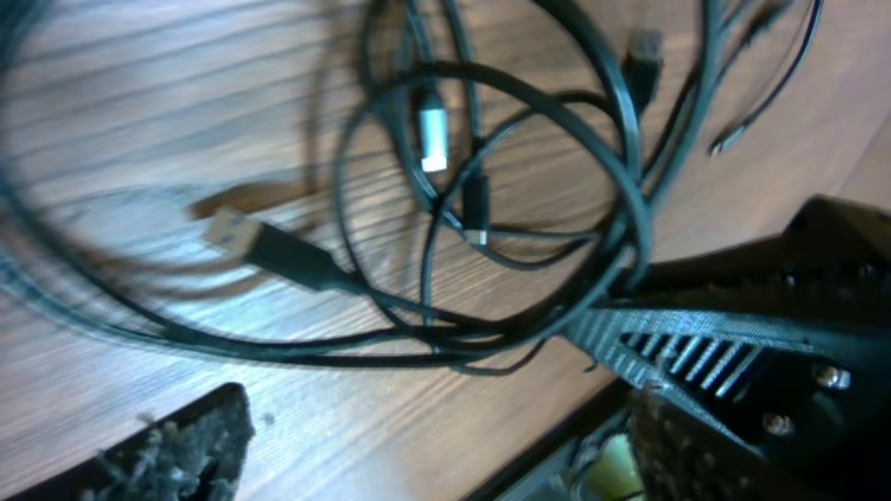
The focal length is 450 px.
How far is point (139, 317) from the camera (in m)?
0.139
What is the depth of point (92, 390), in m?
0.142
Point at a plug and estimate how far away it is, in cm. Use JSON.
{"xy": [252, 241], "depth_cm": 14.0}
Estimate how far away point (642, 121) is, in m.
0.257
